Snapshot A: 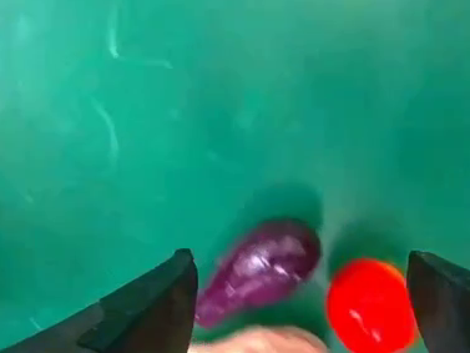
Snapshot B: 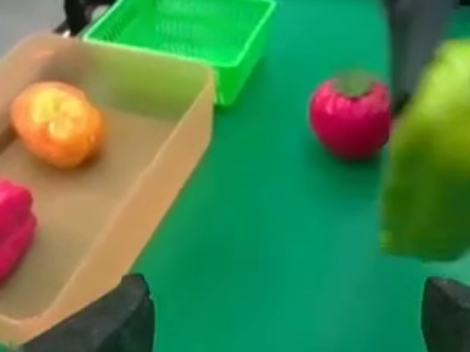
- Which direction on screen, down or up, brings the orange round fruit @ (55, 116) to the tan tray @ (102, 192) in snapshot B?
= down
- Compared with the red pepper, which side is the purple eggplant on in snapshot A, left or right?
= left
